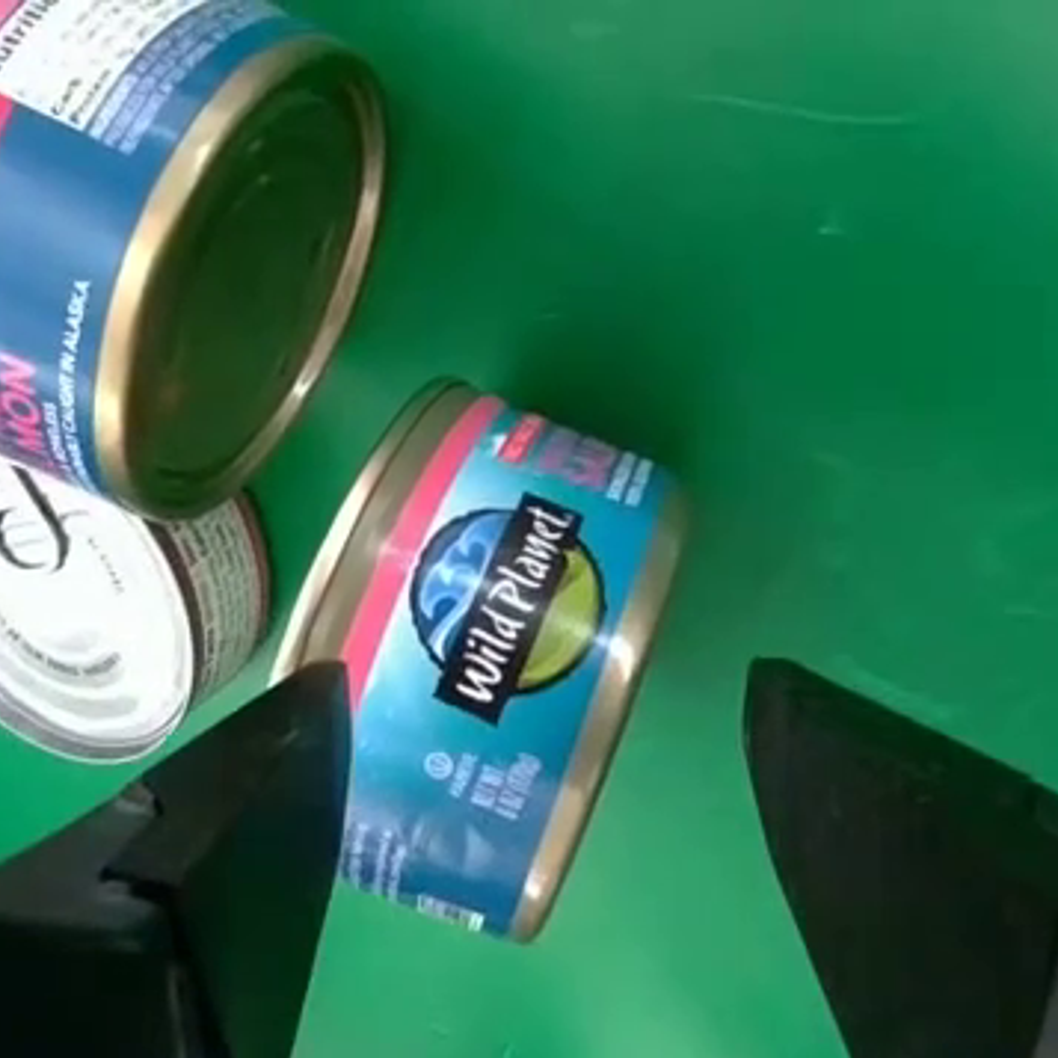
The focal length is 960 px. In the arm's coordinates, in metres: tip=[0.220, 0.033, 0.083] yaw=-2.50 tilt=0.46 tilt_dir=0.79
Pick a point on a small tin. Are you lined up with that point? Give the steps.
Small tin: at (496, 558)
Where the gripper would land: (606, 630)
Offset right in the image ~ -0.015 m
Offset up in the image ~ 0.006 m
Image right, in the arm's axes = (cos(yaw), sin(yaw)) = (cos(-2.50), sin(-2.50)) = (-0.801, -0.598)
Image up, in the arm's axes = (-sin(yaw), cos(yaw)) = (0.598, -0.801)
Move = offset right * image right + offset up * image up = -0.015 * (-0.801, -0.598) + 0.006 * (0.598, -0.801) = (0.016, 0.004) m
New position = tip + move = (0.220, 0.033) + (0.016, 0.004) = (0.236, 0.037) m
Distance to move = sqrt(0.016**2 + 0.004**2) = 0.016 m
Lined up (within 0.02 m)? 0.016 < 0.02, so yes
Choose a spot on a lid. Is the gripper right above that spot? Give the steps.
Lid: at (37, 576)
Where the gripper would land: (606, 630)
Offset right in the image ~ -0.139 m
Offset up in the image ~ -0.036 m, ignoring height (the point only appears above the landing spot because of the viewpoint)
Image right, in the arm's axes = (cos(yaw), sin(yaw)) = (cos(-2.50), sin(-2.50)) = (-0.801, -0.598)
Image up, in the arm's axes = (-sin(yaw), cos(yaw)) = (0.598, -0.801)
Move = offset right * image right + offset up * image up = -0.139 * (-0.801, -0.598) + (-0.036) * (0.598, -0.801) = (0.090, 0.112) m
New position = tip + move = (0.220, 0.033) + (0.090, 0.112) = (0.310, 0.145) m
Distance to move = sqrt(0.090**2 + 0.112**2) = 0.144 m
Lined up (within 0.02 m)? 0.144 >= 0.02, so no
